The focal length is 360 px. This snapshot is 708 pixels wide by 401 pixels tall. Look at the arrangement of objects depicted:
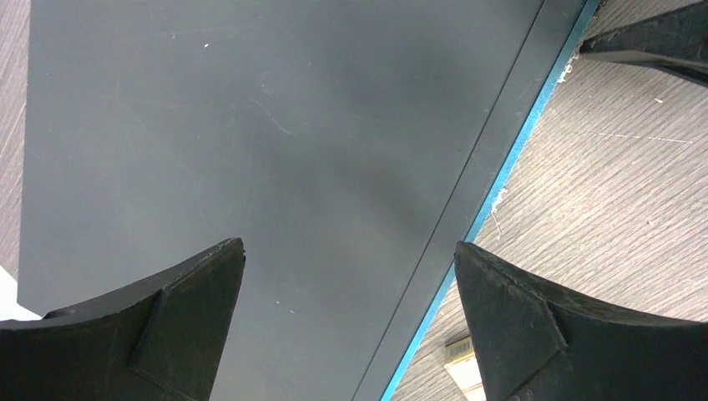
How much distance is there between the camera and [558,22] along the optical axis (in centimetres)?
15.2

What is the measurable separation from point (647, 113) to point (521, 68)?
0.086 m

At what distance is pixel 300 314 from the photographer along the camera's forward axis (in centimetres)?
22.1

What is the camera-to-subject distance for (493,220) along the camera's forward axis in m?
0.221

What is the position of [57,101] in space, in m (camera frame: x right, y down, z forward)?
(-0.187, -0.064, 0.225)

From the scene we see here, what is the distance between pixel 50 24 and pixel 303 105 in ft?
0.541

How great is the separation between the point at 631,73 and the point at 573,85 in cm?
2.7

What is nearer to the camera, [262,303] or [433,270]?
[433,270]

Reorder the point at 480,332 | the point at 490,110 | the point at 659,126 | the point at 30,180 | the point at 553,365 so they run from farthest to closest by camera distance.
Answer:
the point at 30,180, the point at 659,126, the point at 490,110, the point at 480,332, the point at 553,365

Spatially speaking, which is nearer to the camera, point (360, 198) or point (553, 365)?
point (553, 365)

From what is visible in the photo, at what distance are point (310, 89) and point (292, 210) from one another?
66 millimetres

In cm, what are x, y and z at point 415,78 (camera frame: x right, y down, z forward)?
(2.9, -5.9, 17.1)

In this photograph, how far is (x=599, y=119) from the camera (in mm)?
193

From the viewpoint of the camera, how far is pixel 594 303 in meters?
0.082

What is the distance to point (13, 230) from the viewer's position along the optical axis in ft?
1.078

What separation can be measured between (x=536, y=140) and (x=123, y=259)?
275mm

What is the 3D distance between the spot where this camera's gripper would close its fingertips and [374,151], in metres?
0.058

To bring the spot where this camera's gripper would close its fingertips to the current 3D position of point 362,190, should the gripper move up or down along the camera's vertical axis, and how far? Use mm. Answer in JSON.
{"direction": "up", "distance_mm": 25}

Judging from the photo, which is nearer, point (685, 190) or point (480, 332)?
point (480, 332)

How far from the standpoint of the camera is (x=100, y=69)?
21.2 centimetres

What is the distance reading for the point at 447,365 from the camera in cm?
23.1

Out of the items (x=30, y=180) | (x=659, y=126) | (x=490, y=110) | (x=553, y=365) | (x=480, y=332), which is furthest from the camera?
(x=30, y=180)

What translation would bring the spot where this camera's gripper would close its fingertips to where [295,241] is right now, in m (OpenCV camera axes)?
(-0.032, 0.005, 0.060)

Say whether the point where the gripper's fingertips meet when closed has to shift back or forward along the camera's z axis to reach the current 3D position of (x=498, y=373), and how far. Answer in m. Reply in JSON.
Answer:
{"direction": "back", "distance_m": 0.044}

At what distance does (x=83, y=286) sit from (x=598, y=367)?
1.021 feet

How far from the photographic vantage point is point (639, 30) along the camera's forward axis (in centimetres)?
13.0

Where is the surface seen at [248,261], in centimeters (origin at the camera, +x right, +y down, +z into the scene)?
(-6.5, 3.6, 22.1)
